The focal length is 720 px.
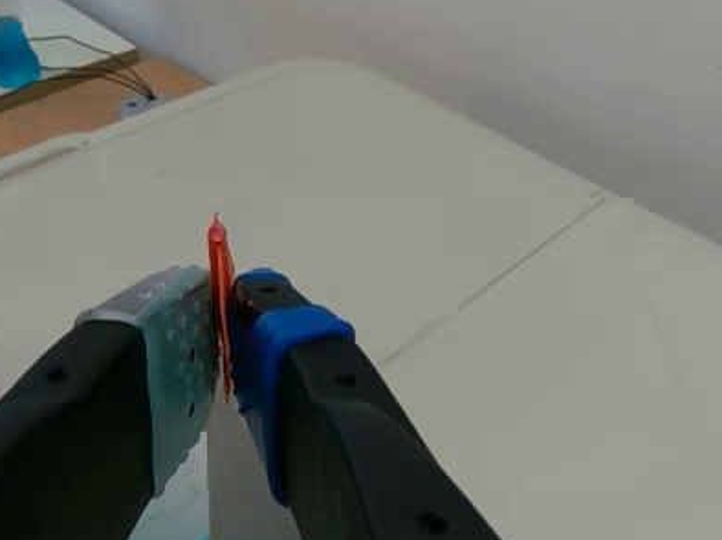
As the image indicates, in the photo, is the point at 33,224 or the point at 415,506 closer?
the point at 415,506

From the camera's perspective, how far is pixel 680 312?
0.395 m

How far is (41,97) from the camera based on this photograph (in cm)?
91.6

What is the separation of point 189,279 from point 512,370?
0.856 feet

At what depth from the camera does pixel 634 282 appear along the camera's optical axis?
40.9 centimetres

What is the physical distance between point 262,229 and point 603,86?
32.1cm

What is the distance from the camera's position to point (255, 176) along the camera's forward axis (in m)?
0.456

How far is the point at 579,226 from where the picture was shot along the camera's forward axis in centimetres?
44.5

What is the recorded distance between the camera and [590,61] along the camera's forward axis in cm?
58.2

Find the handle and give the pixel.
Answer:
[218,268]

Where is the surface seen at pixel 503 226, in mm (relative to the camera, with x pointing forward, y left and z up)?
(439, -84, 26)

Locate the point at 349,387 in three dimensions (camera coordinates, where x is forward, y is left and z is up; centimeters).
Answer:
(9.1, 0.2, -1.5)

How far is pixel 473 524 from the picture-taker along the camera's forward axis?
6.6cm

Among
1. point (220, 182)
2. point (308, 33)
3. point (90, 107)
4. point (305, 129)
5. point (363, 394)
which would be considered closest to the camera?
point (363, 394)

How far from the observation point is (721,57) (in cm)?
51.6

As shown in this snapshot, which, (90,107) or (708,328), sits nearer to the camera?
(708,328)

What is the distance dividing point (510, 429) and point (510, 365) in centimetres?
3.8

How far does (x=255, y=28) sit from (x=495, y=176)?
0.481m
